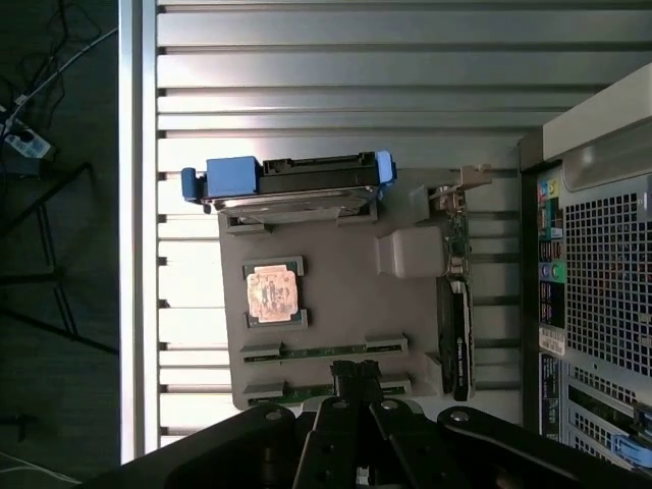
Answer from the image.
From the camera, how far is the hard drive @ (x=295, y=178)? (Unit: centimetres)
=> 22.0
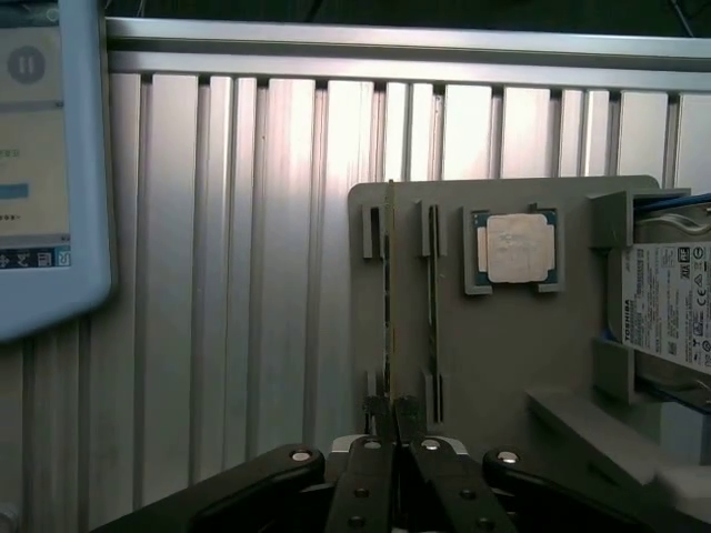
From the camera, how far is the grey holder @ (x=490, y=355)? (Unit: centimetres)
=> 29.1
